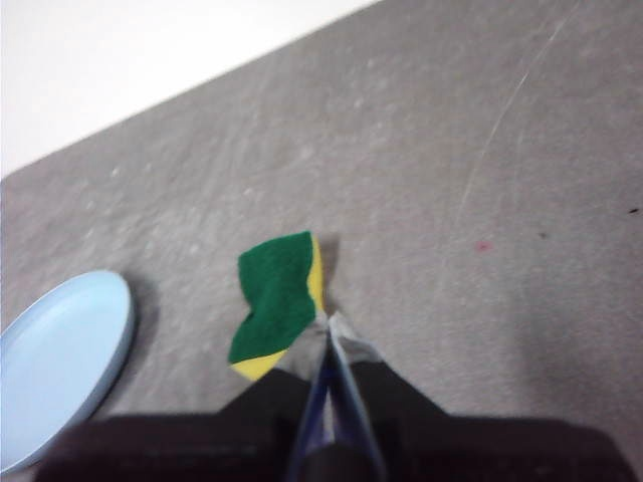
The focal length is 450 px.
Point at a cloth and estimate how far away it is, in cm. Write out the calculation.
Position in the image: (276, 299)
Opposite edges: (247, 302), (324, 310)
Size in pixels = sqrt((324 - 247)^2 + (310 - 302)^2) = 77 px
True size: about 5.8 cm
Distance = focal length * true size / size in pixels = 450 * 5.8 / 77 = 33.9 cm
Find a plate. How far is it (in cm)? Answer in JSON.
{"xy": [60, 355], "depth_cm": 43.6}
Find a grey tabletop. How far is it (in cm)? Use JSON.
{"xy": [502, 151], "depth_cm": 35.9}
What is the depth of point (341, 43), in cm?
63.6
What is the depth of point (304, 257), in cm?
33.8
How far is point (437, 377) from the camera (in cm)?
26.6
